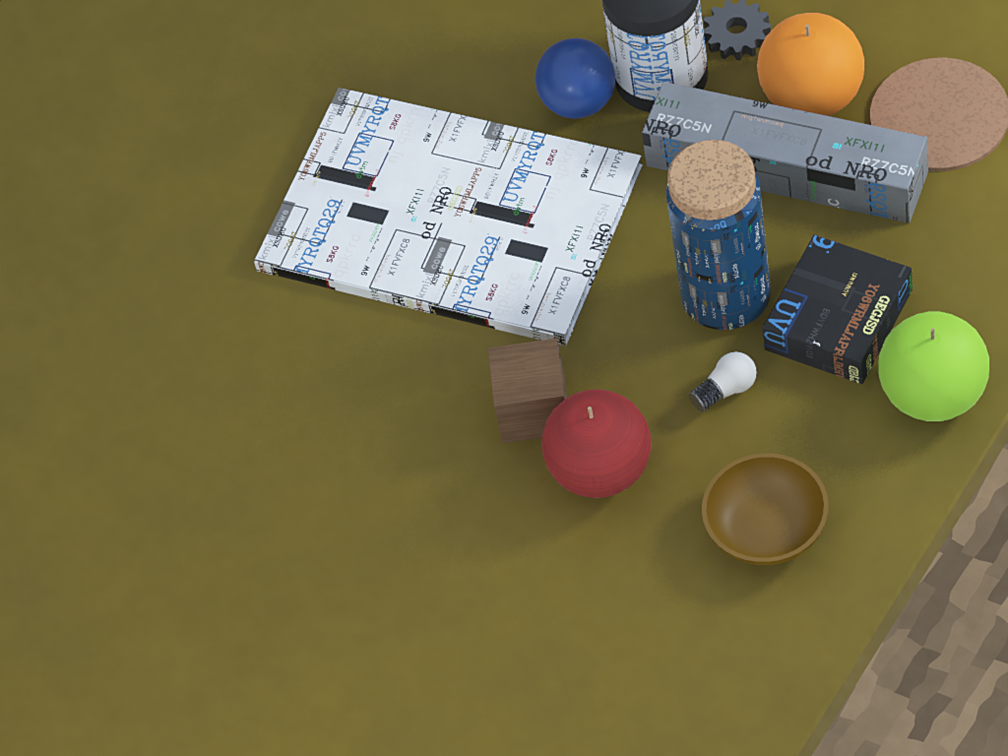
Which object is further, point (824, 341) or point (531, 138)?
point (531, 138)

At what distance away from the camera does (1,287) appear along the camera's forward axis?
239.1cm

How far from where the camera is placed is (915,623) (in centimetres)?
322.0

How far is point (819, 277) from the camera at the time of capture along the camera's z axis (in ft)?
7.462

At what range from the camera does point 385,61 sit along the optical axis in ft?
8.071

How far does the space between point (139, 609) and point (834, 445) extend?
47.1 centimetres

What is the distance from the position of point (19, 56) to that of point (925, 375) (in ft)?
2.452

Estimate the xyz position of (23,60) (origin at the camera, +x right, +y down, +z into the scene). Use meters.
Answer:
(-0.356, -0.235, 2.504)

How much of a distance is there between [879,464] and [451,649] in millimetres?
307

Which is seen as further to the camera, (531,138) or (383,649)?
(531,138)

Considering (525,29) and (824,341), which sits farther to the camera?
(525,29)

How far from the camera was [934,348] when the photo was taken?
2.187 metres

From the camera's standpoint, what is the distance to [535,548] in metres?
2.219

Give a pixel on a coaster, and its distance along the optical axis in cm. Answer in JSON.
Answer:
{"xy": [944, 109], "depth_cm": 236.8}

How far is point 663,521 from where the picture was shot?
7.279 feet

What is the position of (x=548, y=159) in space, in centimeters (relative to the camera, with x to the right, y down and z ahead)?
(3.1, -15.3, 237.8)

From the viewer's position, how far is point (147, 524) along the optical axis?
2.268 metres

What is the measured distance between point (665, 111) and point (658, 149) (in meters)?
0.027
